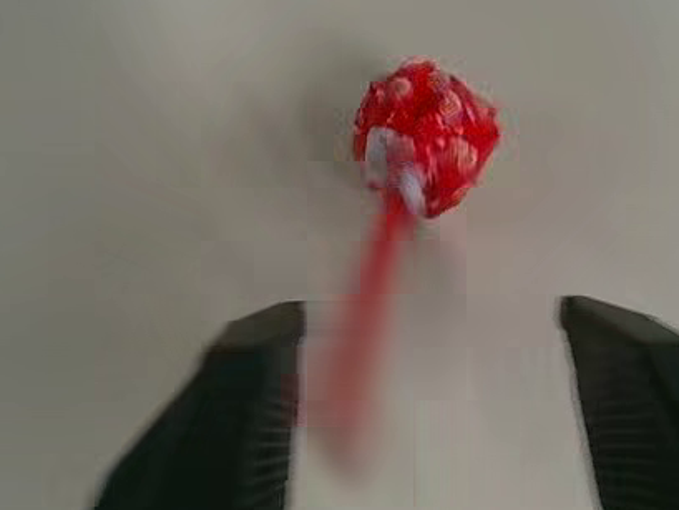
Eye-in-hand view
Q: Are the camera and pixel (259, 441) less than 100 mm apart?
A: yep
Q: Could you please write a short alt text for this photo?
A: A red wrapped lollipop lies on a pale surface, with two dark gripper fingers at the lower edges.
Q: distance from camera to pixel (297, 181)?
A: 133 mm
Q: In this picture, how far from the camera is the red lollipop at (427, 138)?
A: 118 mm
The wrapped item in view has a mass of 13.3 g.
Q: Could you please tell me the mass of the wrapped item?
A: 13.3 g
Q: What is the distance between the camera and pixel (258, 396)?
A: 72 mm
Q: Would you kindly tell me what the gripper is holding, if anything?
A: Nothing; its fingers are apart
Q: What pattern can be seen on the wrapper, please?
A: Pale round spots on red
